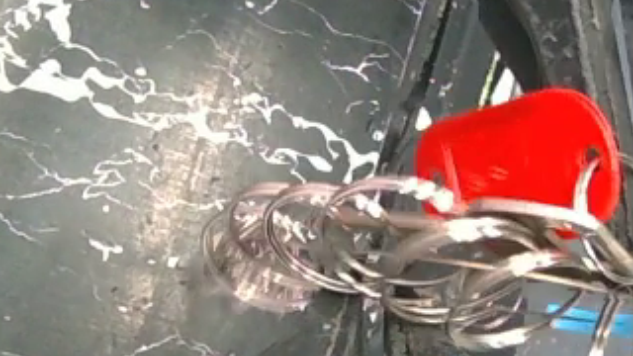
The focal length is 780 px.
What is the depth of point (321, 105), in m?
0.448
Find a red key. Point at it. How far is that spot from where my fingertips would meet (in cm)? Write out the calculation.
Where the fingertips would meet: at (365, 292), depth ≈ 14.9 cm
Red key: at (519, 149), depth ≈ 11.1 cm
Ahead = object depth - fingertip depth = 11.1 - 14.9 = -3.8 cm
Right of the fingertips ≈ 2.2 cm
Down from the fingertips ≈ -2.5 cm
Straight-line distance = √(ahead² + right² + down²) = √((-3.8)² + 2.2² + (-2.5)²) = 5.1 cm
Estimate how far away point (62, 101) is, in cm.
37.8
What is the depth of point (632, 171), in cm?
11.1
